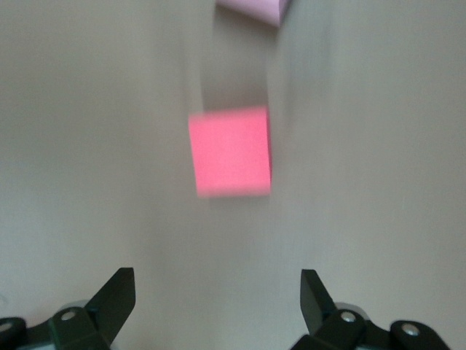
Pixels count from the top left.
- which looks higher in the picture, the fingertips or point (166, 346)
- The fingertips
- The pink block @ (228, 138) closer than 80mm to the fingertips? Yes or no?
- No
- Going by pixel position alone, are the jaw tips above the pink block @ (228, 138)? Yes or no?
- No
